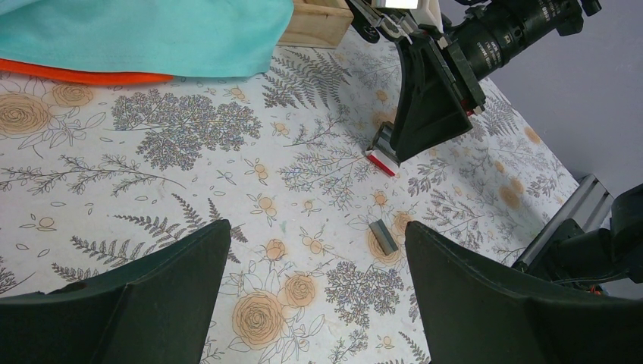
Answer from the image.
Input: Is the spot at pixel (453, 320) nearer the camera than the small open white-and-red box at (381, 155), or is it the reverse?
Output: the spot at pixel (453, 320)
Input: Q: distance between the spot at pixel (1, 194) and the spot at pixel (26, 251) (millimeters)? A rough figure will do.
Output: 44 mm
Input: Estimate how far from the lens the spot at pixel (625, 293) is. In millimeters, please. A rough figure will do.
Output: 486 mm
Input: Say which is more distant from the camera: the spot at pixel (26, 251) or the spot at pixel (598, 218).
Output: the spot at pixel (598, 218)
